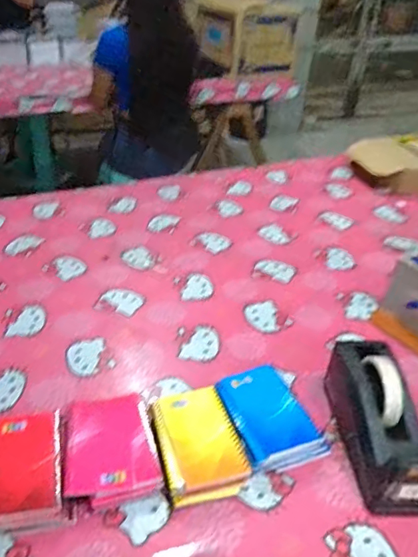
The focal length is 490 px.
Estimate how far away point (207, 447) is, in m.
0.619
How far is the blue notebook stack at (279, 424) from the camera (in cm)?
66.8
